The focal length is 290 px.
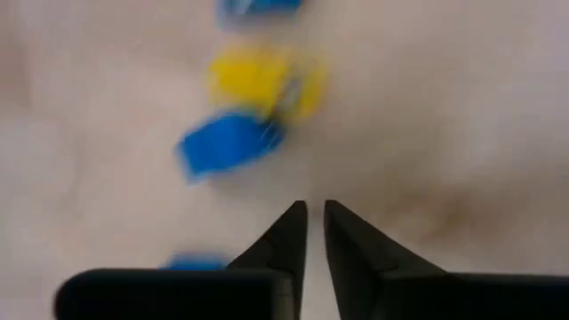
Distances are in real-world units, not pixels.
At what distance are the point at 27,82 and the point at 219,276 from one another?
0.205 m

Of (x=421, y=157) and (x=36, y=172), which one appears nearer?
(x=421, y=157)

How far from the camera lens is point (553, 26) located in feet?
0.272

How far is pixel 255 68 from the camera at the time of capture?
117 mm

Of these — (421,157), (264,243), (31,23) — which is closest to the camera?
(264,243)

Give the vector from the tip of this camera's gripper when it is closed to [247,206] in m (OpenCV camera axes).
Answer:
(-0.028, 0.000, 0.019)

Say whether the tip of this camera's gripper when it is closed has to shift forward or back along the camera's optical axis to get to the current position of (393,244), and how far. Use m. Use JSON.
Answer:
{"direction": "back", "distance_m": 0.039}

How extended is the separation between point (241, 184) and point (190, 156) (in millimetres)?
26

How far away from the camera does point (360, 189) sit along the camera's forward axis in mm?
110

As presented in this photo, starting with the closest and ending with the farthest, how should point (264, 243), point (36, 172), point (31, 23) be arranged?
point (264, 243) < point (31, 23) < point (36, 172)

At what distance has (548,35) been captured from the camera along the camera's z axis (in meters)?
0.084

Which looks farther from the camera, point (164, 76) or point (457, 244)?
point (164, 76)

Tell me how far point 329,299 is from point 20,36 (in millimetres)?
218

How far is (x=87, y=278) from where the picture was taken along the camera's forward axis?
0.117 feet

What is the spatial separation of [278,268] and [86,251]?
170 mm

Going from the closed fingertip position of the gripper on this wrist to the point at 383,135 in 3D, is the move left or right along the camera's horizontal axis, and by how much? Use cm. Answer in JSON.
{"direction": "right", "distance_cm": 2.5}

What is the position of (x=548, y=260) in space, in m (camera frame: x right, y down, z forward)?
(0.084, 0.031, 0.092)

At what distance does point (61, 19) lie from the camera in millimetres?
150

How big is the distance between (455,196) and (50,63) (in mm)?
210

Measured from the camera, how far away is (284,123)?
0.116 m

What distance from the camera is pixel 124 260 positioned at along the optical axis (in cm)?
16.3

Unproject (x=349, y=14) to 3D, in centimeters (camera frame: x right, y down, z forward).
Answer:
(2.2, -5.3, 10.1)

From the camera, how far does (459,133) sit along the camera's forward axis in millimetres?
96

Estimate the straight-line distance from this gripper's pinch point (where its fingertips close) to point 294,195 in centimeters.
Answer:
1.4

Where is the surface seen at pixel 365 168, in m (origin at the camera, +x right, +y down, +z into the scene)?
(0.030, 0.002, 0.108)

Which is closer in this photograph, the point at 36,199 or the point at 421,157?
the point at 421,157

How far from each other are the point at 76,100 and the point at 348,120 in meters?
0.149
